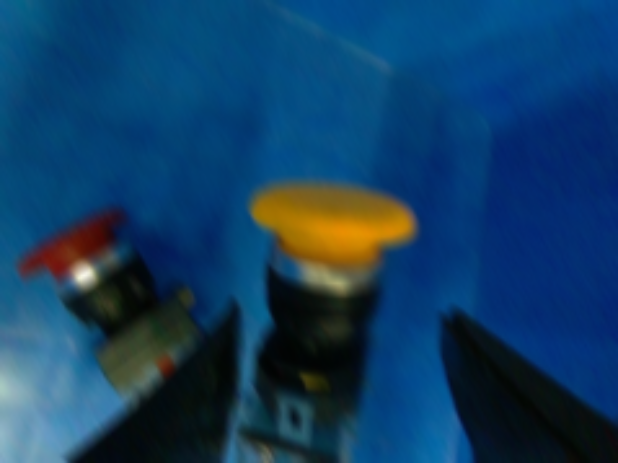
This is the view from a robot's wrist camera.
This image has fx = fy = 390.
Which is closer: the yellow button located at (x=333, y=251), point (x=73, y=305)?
yellow button located at (x=333, y=251)

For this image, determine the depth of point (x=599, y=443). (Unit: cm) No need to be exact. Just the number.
6

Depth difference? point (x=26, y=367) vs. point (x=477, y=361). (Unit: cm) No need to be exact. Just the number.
6

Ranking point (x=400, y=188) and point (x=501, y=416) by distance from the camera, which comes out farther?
point (x=400, y=188)

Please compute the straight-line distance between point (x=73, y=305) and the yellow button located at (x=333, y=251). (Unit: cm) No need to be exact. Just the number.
10

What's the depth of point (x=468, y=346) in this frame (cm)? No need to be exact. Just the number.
9

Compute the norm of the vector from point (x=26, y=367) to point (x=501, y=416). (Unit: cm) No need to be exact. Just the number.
16

